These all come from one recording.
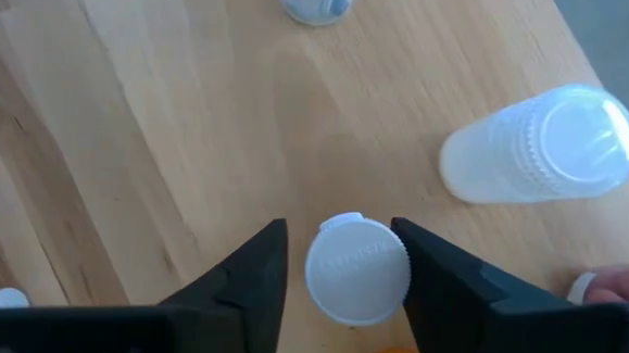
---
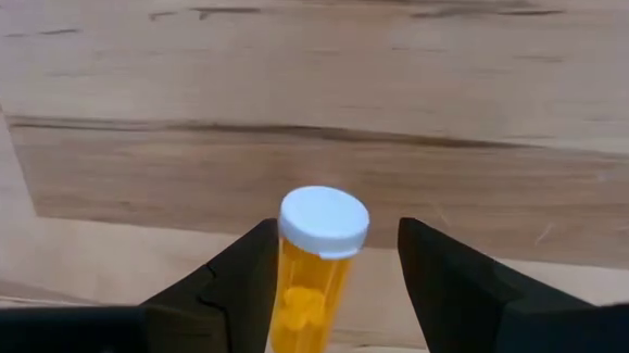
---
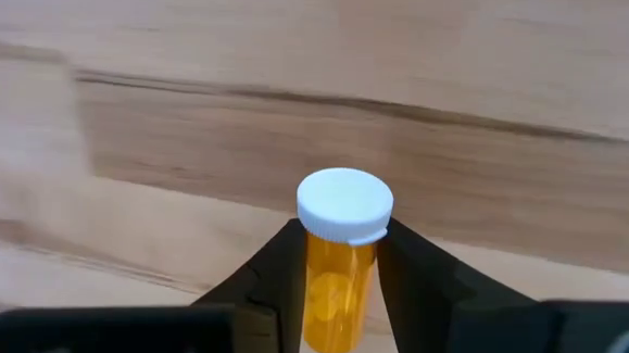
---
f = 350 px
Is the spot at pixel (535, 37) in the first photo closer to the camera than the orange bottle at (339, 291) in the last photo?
nope
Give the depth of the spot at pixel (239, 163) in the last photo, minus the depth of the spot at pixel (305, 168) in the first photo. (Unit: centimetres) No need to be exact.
-3
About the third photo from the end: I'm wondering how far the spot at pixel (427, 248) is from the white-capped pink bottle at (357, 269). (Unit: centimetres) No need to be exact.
2
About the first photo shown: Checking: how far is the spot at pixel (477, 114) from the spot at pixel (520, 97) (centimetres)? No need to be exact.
2
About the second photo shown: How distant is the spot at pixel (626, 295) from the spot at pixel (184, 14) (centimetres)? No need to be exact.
19
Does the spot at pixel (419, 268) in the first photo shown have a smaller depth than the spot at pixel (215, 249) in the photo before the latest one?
yep
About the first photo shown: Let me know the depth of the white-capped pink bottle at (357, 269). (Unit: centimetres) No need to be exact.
9
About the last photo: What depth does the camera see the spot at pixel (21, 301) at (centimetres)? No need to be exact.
17
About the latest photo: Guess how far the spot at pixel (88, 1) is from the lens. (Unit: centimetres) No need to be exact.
10
